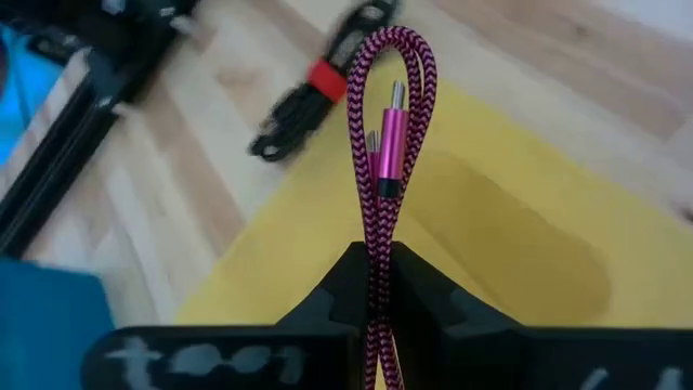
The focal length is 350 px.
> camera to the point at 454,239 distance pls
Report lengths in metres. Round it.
I'd say 0.17 metres.
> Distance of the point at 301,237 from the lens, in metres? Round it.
Somewhere near 0.22 metres.
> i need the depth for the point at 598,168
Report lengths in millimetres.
Depth: 150 millimetres.
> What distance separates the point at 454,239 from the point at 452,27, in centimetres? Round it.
Around 12 centimetres.
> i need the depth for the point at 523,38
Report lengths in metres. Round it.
Estimated at 0.18 metres.
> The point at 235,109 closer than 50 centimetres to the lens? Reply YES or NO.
YES.
